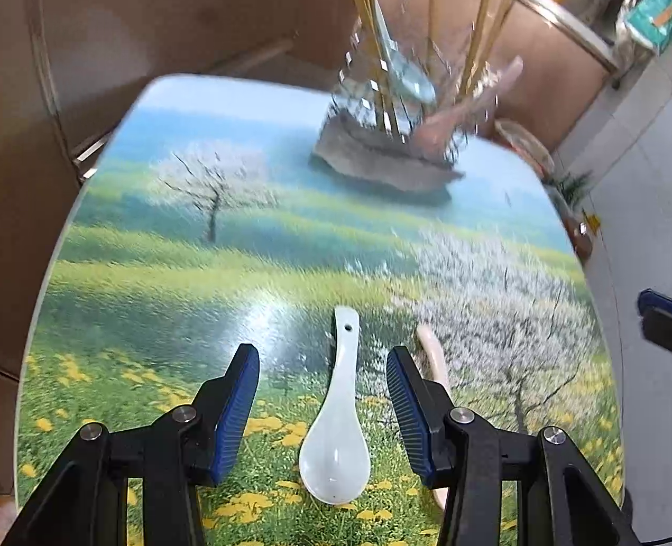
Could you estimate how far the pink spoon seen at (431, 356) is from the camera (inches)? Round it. 9
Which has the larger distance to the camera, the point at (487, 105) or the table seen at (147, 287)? point at (487, 105)
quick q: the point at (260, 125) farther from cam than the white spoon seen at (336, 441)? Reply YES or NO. YES
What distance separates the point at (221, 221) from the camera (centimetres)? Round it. 24
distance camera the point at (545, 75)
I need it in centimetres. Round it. 84
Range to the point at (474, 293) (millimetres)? 280
